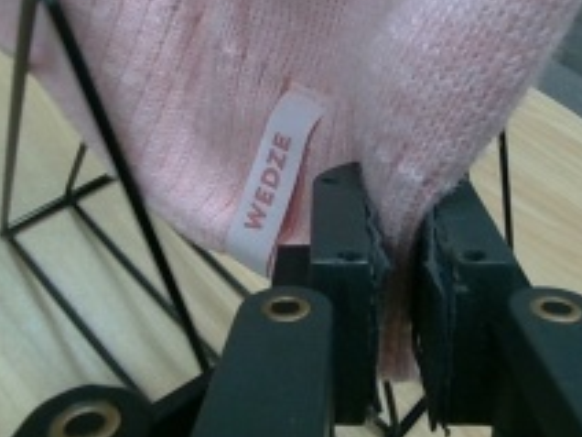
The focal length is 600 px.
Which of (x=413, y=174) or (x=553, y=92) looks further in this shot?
(x=553, y=92)

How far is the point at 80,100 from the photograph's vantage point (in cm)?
14.3

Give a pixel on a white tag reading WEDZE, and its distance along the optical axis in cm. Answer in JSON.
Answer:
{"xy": [273, 177], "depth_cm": 13.1}

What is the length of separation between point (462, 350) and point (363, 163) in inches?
1.41

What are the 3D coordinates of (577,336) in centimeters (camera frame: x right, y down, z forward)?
(3.1, 1.3, 6.3)

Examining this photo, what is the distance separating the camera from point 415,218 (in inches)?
3.63

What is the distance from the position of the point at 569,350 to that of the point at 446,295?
2.0 centimetres

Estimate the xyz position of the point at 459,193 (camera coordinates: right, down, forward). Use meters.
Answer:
(0.027, -0.004, 0.094)

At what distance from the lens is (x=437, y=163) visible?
0.289ft

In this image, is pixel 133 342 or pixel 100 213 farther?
pixel 100 213

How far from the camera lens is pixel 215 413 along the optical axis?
5.6 centimetres

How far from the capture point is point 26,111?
13.41 inches

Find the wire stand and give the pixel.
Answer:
[78, 122]

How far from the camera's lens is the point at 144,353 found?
0.859 feet

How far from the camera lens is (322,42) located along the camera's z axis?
0.375ft

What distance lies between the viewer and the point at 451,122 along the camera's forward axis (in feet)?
0.278

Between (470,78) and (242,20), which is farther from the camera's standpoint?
(242,20)

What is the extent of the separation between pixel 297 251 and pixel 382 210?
0.015m

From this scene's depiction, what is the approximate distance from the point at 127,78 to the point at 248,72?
29 millimetres
